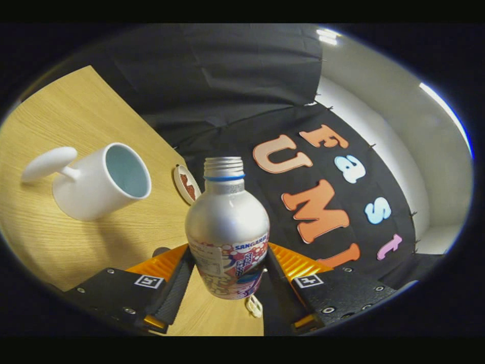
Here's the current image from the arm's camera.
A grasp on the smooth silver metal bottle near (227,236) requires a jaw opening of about 6.0 centimeters.
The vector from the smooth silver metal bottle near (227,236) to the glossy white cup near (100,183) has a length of 11.9 centimeters.
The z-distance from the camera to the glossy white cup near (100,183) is 11.8 centimeters.
